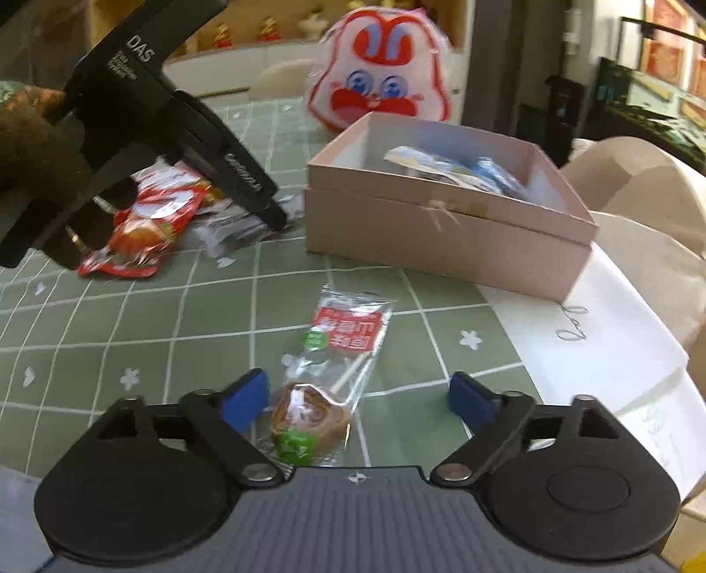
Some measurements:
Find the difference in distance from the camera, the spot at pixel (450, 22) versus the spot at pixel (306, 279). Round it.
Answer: 84 cm
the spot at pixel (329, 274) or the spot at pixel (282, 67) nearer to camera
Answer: the spot at pixel (329, 274)
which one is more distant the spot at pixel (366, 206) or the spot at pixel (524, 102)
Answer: the spot at pixel (524, 102)
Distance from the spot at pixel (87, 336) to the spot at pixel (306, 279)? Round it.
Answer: 16 cm
